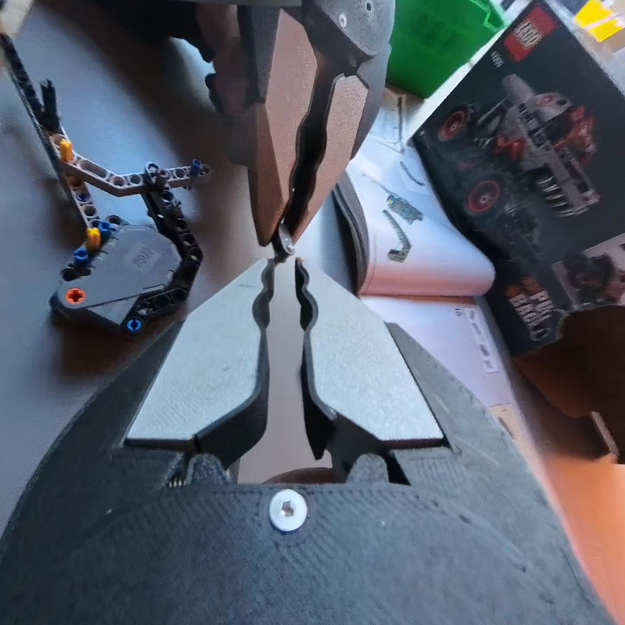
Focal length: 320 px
In terms of distance from the camera, does point <0, 314> exceed point <403, 85>?
1) Yes
2) No
2) No
Out of point <484, 241> and point <291, 356>, which one is the farther away?
1) point <291, 356>
2) point <484, 241>
2) point <484, 241>
In this picture, how far from the camera is point <392, 310>?
1) 423 mm
2) 135 mm
3) 239 mm
3) 239 mm
Can you tell how far point <517, 426> is from the camera?
1) 121 mm
2) 260 mm
2) 260 mm
Straight-line distance, point <291, 356> to point <392, 310>?
1) 90 mm
2) 129 mm
1) 90 mm
What's the straight distance from point <620, 297> over to point <403, 85>?
1) 337 mm
2) 213 mm
3) 844 mm
4) 533 mm
1) 337 mm
I want to know how far point <620, 297> is from the camera.
1) 466 mm
2) 231 mm
3) 939 mm
2) 231 mm
Find the real distance, not the image one, between point <0, 314> and point <484, 241>.
1) 610 mm
2) 1072 mm
3) 348 mm
3) 348 mm
